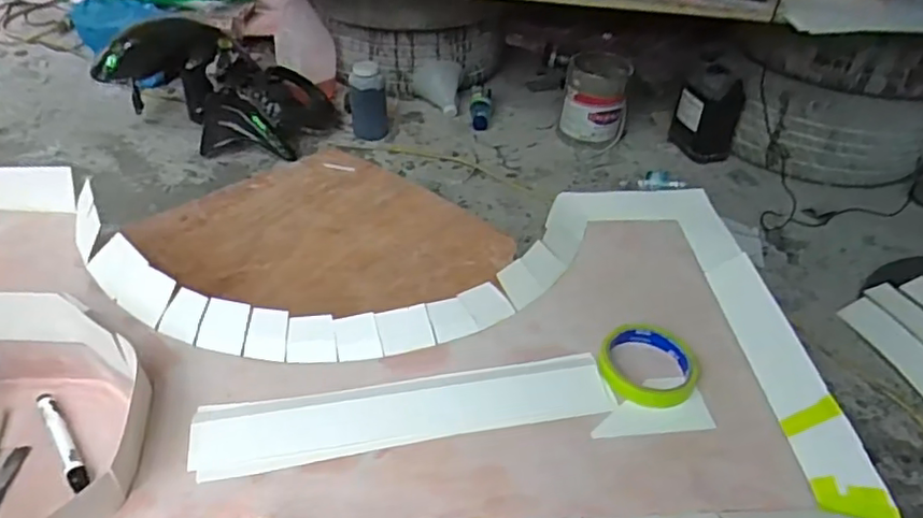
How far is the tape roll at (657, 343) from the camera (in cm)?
61.2
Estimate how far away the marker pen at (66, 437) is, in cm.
61.4
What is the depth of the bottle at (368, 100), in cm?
169.3
